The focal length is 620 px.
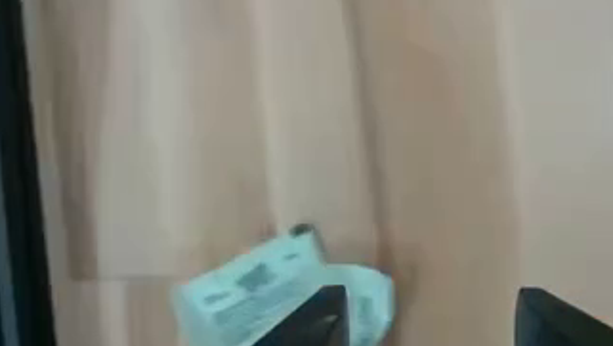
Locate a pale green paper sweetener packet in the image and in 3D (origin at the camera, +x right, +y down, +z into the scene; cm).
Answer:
[262, 295], at (-1.6, 4.6, 23.2)

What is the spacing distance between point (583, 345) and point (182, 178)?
0.19m

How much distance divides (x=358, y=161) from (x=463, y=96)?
1.72 inches

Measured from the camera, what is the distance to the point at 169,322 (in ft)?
0.80

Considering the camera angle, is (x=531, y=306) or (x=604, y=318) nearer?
(x=531, y=306)

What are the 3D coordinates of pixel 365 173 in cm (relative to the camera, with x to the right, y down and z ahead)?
(2.2, 0.0, 22.3)

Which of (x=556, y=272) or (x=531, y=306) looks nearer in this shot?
(x=531, y=306)

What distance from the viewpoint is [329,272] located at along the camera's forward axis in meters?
0.23

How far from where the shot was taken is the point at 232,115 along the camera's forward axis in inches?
9.40

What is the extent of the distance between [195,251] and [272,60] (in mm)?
78

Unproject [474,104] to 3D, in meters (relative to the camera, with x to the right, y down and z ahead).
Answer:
(0.059, -0.024, 0.212)

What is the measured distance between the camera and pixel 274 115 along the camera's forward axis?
0.23 m

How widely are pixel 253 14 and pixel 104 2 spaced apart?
62mm

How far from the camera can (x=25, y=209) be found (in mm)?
256

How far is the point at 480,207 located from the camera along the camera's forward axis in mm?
211

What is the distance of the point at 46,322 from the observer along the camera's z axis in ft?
0.84

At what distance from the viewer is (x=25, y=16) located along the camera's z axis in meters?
0.27
